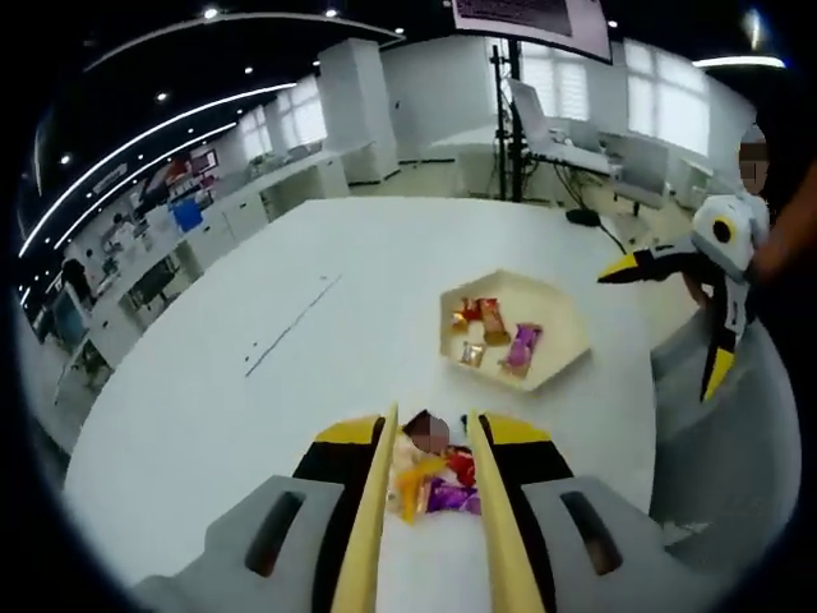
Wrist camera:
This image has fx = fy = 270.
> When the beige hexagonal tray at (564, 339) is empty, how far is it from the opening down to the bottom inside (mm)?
26 mm.
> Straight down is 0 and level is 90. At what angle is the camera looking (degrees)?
50 degrees.
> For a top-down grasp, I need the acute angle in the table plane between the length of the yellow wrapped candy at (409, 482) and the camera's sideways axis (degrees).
58 degrees.
